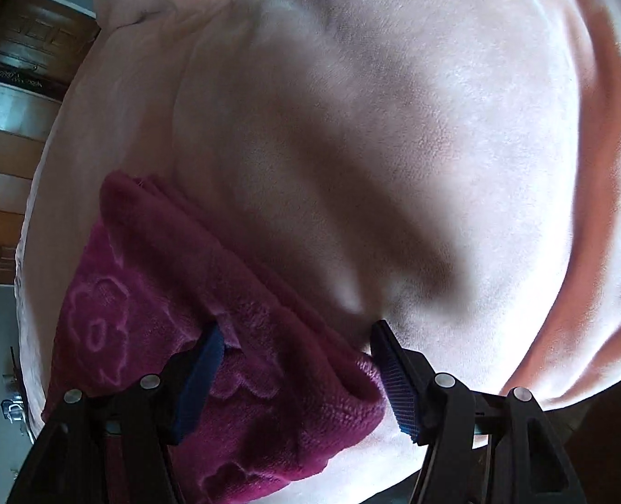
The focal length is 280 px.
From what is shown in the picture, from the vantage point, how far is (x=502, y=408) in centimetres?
6.4

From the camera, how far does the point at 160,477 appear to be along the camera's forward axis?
0.127ft

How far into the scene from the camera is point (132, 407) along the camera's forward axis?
6.0 cm

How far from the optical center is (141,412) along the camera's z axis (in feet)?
0.192

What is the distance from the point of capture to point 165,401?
0.224 ft

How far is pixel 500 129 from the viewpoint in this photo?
119 millimetres
